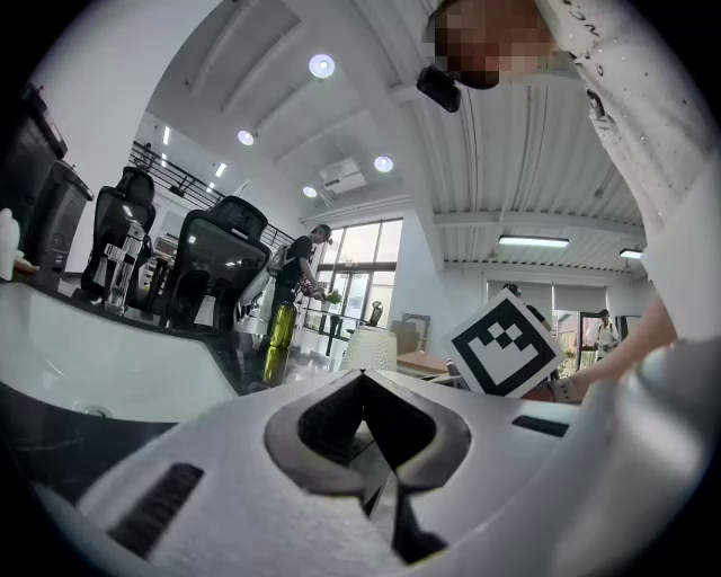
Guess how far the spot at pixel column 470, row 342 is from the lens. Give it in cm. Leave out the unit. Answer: 15.4
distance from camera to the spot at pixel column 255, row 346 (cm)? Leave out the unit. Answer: 41.6
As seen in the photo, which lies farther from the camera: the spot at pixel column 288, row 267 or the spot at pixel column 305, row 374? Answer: spot at pixel column 288, row 267
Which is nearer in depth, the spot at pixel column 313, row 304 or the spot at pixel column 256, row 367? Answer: spot at pixel column 256, row 367
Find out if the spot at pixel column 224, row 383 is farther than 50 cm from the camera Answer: nope
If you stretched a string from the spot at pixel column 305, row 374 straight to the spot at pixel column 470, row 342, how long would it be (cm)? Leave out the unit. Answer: 33.8
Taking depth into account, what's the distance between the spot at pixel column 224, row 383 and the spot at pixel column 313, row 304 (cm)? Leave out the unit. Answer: 481.1
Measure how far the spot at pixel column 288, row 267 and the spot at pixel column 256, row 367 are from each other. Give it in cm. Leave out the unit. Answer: 139.7
